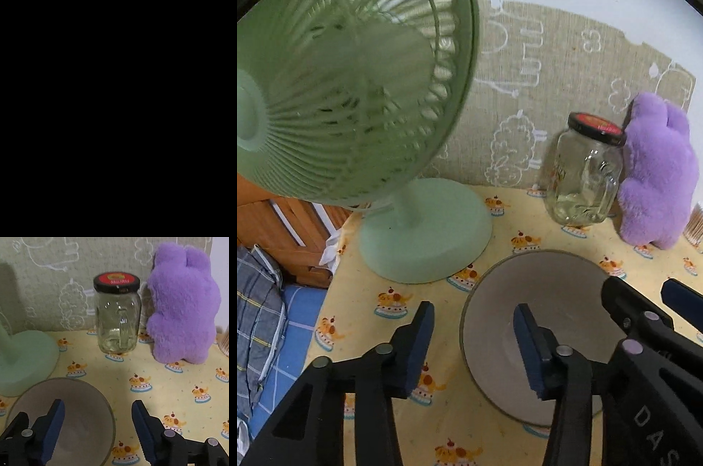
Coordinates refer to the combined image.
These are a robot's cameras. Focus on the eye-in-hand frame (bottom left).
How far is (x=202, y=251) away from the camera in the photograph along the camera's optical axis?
21.3 cm

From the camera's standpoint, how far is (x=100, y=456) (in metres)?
0.119

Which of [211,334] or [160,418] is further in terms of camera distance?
[211,334]

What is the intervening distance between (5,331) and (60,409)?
21.5cm

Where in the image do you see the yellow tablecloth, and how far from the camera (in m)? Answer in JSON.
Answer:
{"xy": [186, 393], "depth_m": 0.238}

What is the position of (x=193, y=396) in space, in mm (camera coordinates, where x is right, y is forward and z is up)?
(139, 233, -74)

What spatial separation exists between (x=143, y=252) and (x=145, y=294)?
89 millimetres

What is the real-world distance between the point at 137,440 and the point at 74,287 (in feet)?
0.961

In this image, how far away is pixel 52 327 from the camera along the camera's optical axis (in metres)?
0.352

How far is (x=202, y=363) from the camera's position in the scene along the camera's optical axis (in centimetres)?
28.4

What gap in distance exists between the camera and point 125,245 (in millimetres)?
228

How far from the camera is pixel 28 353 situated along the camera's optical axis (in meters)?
0.269

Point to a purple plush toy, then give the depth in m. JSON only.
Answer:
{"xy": [181, 313], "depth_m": 0.222}

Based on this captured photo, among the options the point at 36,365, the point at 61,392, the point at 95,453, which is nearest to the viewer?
the point at 95,453

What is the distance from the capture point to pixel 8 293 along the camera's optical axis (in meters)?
0.267

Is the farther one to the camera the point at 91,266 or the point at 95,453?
the point at 91,266

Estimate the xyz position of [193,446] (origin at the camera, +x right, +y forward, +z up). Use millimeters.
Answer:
(47, 66, -52)

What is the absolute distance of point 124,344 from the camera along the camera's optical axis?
27.6cm

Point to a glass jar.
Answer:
(119, 325)

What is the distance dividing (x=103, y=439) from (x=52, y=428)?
0.238 ft
